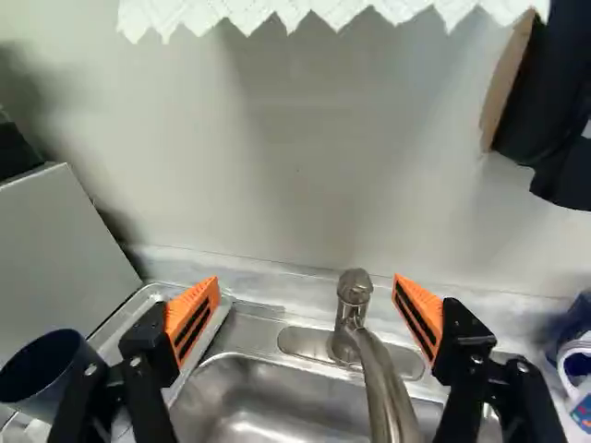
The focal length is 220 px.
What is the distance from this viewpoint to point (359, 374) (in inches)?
14.43

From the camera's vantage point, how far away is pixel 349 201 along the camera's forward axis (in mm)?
353

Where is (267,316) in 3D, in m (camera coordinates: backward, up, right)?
(-0.467, -0.181, -0.077)

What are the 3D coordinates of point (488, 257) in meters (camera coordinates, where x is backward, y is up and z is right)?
(-0.353, -0.043, 0.299)

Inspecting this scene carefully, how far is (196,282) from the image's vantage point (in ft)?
1.732

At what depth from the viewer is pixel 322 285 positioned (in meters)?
0.442

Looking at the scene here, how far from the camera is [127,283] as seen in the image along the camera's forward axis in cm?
48.0

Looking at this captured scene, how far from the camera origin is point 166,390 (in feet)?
1.132

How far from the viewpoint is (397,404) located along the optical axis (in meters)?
0.169

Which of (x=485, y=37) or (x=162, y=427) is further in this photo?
(x=485, y=37)

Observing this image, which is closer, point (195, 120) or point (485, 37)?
point (485, 37)

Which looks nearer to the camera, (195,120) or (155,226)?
(195,120)

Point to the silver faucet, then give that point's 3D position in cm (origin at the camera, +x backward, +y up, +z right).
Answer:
(350,318), at (-31.1, -12.5, 6.6)

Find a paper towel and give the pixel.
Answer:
(322, 10)

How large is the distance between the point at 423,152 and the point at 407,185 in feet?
0.159

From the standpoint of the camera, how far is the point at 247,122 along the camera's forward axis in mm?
320

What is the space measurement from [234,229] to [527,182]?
465 millimetres

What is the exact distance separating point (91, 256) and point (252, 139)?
374 millimetres

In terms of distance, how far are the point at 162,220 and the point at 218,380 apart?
34.4 cm
